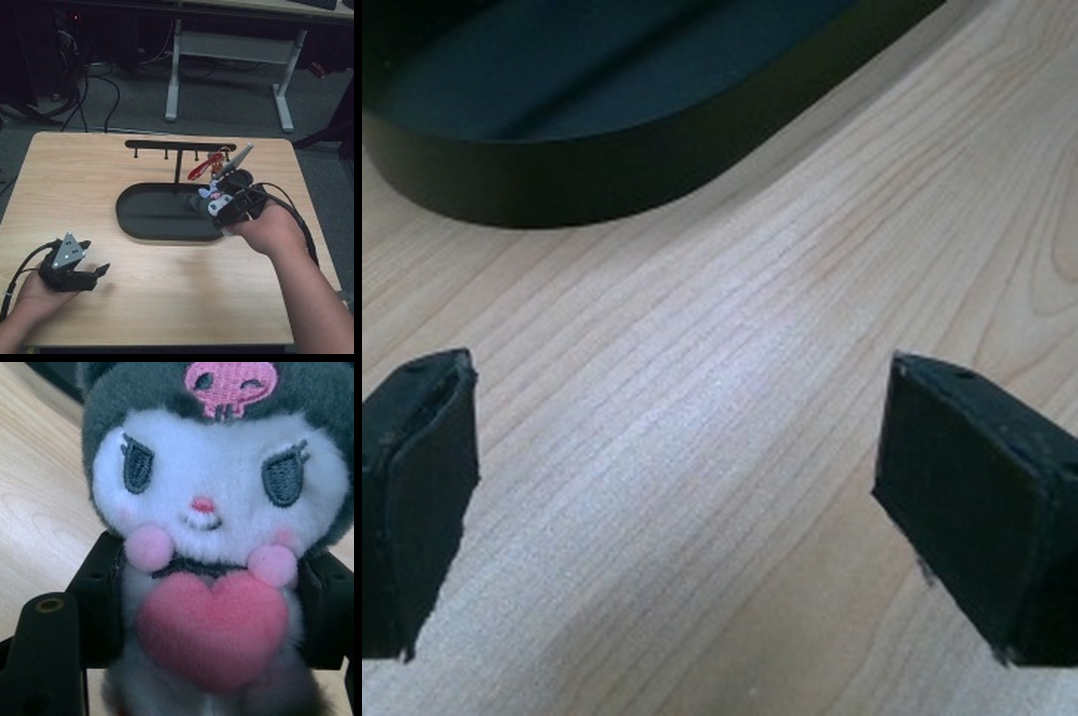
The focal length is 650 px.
Does the camera see the tray @ (580, 166) at a greater distance than the surface at (551, 622)?
A. No
B. Yes
B. Yes
Camera-to-surface at (775, 258) range?
A. 183 mm
B. 57 mm
C. 326 mm
D. 102 mm
A. 183 mm
Relative to the camera, is the surface at (613, 654) farther off than the surface at (756, 455)?
A. No
B. Yes
A. No
How far are the surface at (756, 455) and the tray @ (580, 166) from each other?
A. 59 mm
B. 91 mm
B. 91 mm
